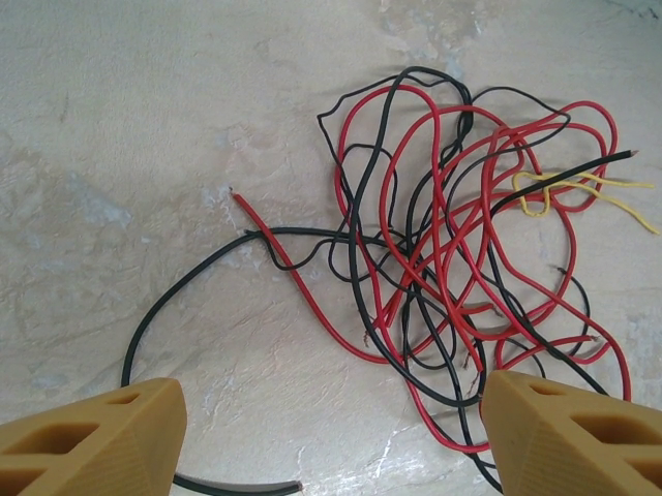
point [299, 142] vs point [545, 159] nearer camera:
Point [299, 142]
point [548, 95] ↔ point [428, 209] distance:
13.9 cm
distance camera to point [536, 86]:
28.0 cm
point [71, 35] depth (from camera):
19.8 cm
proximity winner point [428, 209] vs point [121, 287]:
Point [121, 287]
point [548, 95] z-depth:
28.2 cm
